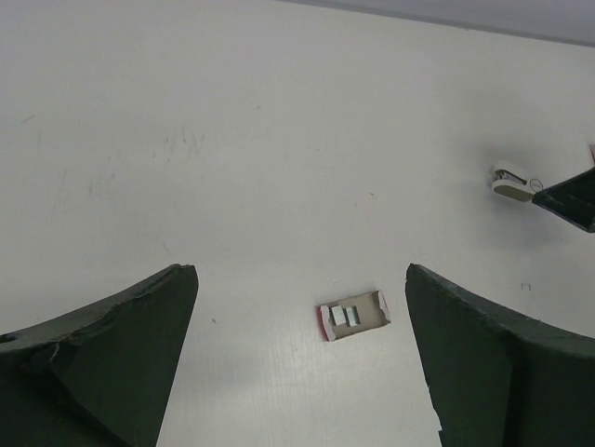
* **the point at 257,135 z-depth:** 43.5 centimetres
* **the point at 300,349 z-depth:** 37.5 centimetres
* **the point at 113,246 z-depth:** 36.1 centimetres
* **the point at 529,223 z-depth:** 49.5 centimetres
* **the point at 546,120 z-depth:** 56.4 centimetres
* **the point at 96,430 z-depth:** 8.1 centimetres
